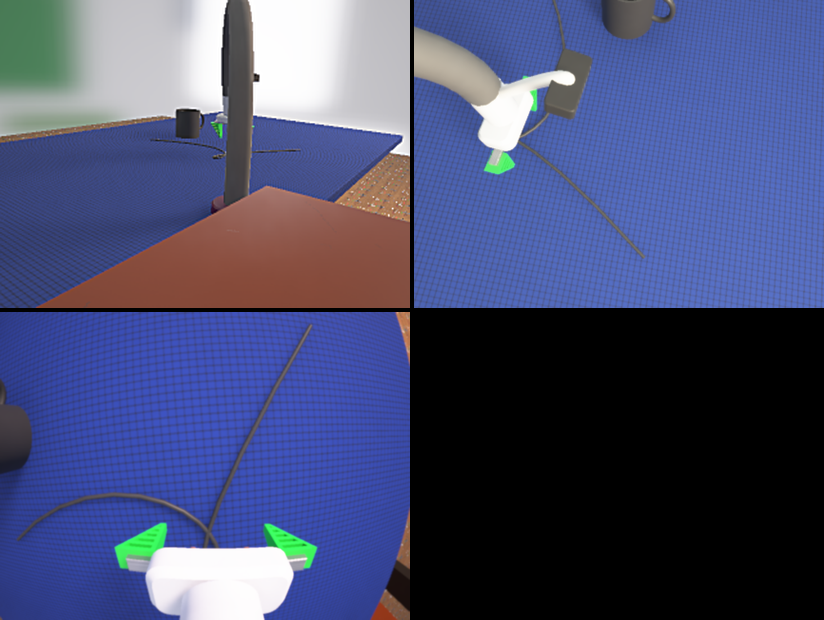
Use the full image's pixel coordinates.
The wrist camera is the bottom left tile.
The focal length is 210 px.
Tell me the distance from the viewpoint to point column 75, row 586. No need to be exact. 10 in
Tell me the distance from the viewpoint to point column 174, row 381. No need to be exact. 8 in
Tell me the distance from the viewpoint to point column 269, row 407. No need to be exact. 8 in
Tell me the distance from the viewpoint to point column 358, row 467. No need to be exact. 9 in
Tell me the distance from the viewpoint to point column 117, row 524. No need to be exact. 9 in
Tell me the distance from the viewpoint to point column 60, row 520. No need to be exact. 9 in
